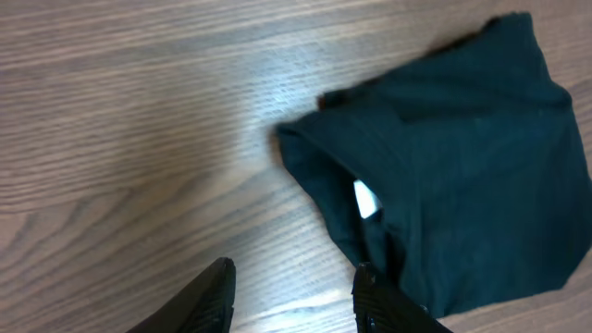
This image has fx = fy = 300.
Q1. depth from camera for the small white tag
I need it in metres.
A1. The distance from the camera to the small white tag is 0.223 meters.

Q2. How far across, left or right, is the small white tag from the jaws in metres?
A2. I need to move sideways to line up with the small white tag, and the move is 0.054 meters to the right.

